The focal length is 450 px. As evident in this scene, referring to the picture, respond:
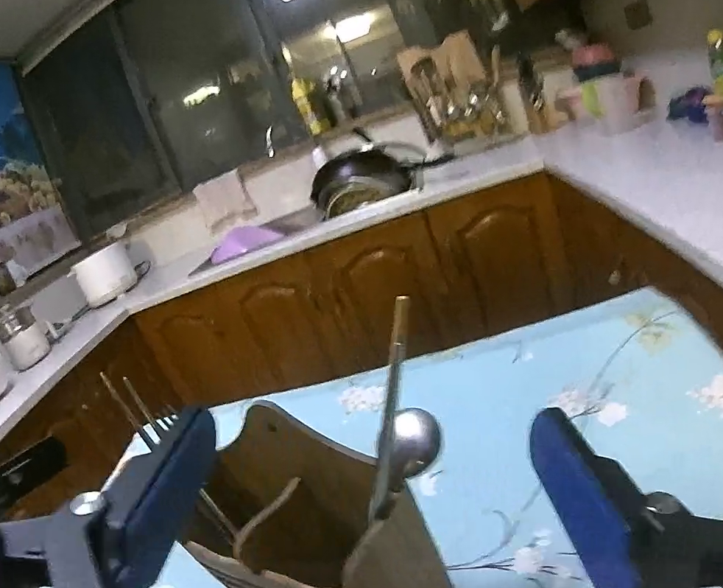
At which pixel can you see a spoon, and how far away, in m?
[416, 438], 0.213 m

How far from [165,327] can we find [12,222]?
3.608 ft

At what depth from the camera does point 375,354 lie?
4.602 feet

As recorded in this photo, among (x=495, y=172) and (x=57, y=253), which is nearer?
(x=495, y=172)

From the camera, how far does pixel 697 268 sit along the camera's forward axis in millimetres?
449

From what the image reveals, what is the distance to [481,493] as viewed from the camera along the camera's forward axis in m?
0.341

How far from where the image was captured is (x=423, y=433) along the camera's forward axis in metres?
0.214

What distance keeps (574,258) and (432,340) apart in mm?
490

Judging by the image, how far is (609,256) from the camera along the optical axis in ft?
2.689

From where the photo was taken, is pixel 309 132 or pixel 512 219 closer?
pixel 512 219

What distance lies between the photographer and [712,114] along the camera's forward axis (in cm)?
68.1

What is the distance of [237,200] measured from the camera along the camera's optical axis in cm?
180.4

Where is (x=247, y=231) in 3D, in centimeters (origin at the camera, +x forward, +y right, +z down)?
(160.1, -41.2, -22.4)

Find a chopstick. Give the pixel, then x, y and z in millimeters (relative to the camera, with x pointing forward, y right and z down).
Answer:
(392, 400), at (192, 13, 46)

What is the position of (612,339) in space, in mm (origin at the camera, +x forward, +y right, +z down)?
(438, 272, 50)

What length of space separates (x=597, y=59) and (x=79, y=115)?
93.10 inches

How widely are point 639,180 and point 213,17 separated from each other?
1856mm

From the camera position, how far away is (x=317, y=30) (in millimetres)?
1674

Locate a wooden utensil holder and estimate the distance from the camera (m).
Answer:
(352, 577), 0.173 m

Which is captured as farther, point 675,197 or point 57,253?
point 57,253
